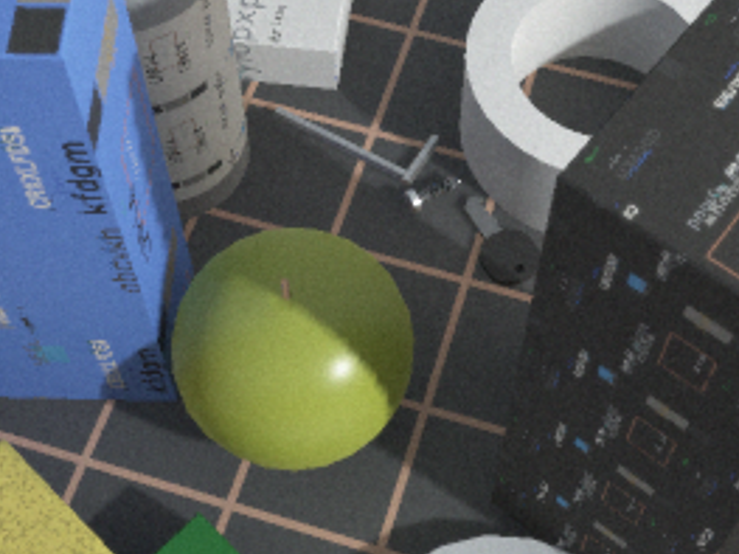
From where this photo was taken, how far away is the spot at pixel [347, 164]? Close to 55.4 cm.
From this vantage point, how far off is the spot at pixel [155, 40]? It's about 44.2 cm away.
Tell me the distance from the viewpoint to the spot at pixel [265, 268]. About 44.4 cm from the camera.
